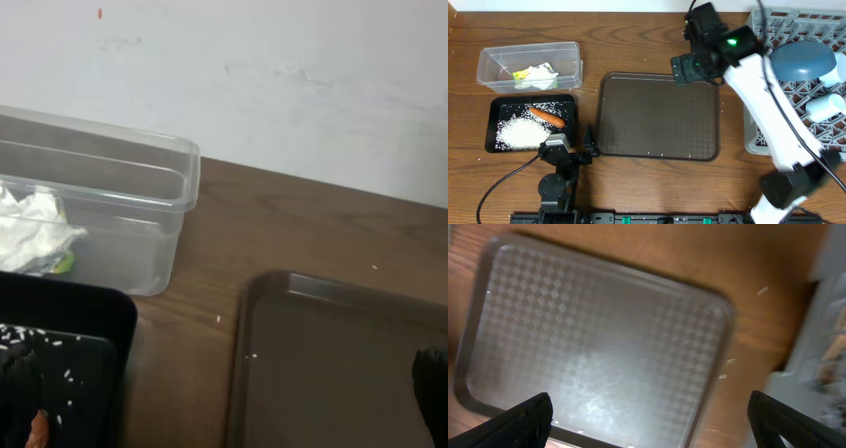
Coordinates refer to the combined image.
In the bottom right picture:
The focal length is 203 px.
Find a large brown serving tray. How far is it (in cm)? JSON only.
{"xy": [603, 336], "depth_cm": 32.8}
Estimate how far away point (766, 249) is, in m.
0.31
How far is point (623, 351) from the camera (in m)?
0.33
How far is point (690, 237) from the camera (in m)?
0.31
